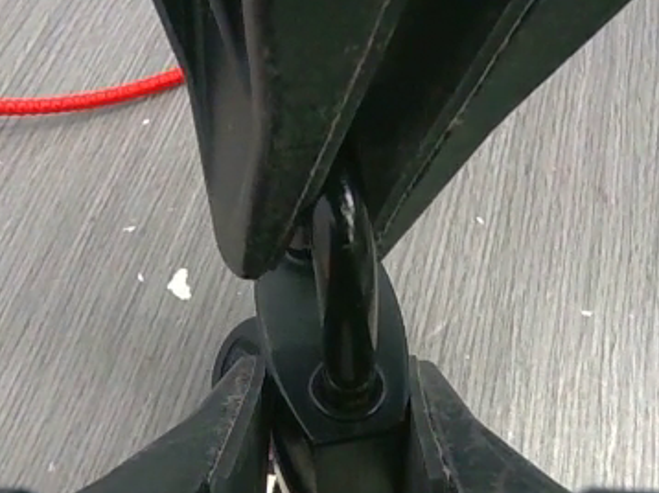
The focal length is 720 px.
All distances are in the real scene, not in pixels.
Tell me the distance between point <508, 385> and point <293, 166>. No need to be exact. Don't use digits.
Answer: One hundred forty-three millimetres.
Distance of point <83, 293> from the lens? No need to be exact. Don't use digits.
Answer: Two hundred nineteen millimetres.
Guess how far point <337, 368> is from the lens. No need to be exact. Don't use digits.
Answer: One hundred twelve millimetres.
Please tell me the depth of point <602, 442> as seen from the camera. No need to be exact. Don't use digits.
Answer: One hundred ninety-three millimetres.
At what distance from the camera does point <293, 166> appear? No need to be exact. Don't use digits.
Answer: Seventy-nine millimetres.
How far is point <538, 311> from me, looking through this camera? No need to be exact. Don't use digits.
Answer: Two hundred fifteen millimetres.
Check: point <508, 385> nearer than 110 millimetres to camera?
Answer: No.
